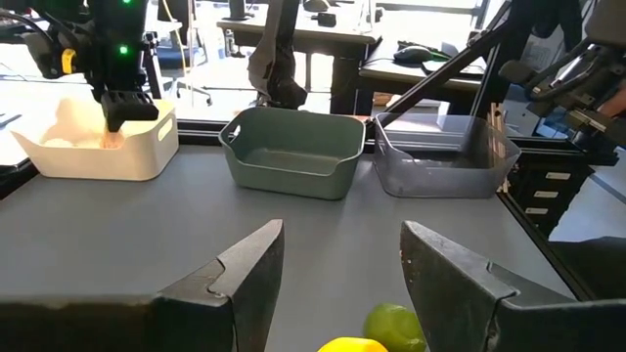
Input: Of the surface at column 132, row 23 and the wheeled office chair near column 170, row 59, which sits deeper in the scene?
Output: The wheeled office chair near column 170, row 59.
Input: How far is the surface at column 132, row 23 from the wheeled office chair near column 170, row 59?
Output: 2362 mm.
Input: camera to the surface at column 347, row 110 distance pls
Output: 927 mm.
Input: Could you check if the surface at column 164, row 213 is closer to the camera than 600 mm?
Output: Yes.
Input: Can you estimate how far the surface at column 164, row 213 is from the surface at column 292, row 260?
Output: 188 mm.
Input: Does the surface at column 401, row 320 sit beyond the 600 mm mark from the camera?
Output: No.
